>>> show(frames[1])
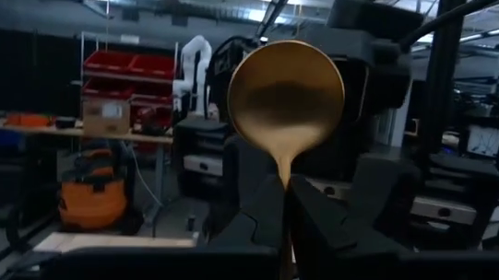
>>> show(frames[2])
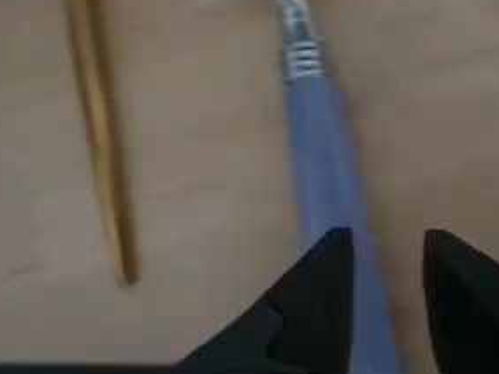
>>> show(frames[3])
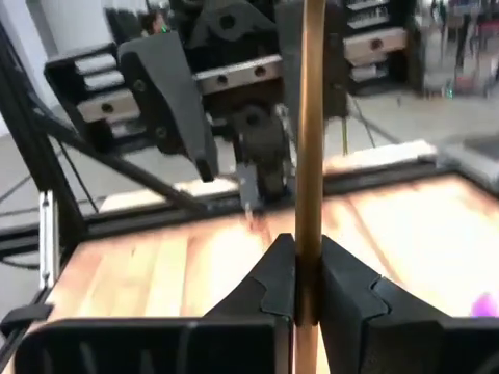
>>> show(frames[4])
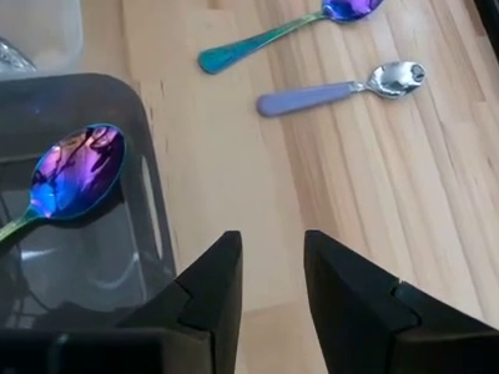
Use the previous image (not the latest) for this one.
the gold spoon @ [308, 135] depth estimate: 9 cm.
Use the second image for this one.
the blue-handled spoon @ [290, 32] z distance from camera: 13 cm.
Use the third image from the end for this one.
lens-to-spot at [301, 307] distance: 7 cm.
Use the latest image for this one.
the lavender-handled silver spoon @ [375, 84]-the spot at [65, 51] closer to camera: The spot at [65, 51].
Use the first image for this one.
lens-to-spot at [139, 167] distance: 322 cm.
